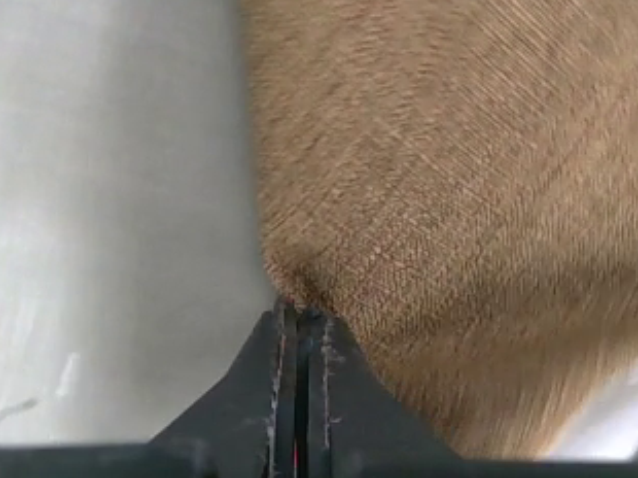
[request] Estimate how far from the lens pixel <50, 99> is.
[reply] It's 5.3 inches away.
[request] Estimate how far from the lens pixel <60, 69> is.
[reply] It's 5.2 inches away.
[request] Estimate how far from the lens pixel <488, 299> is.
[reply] It's 6.0 inches away.
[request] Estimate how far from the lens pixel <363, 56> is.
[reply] It's 5.5 inches away.
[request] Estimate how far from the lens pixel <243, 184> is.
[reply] It's 5.7 inches away.
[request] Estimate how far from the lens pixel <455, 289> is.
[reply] It's 5.9 inches away.
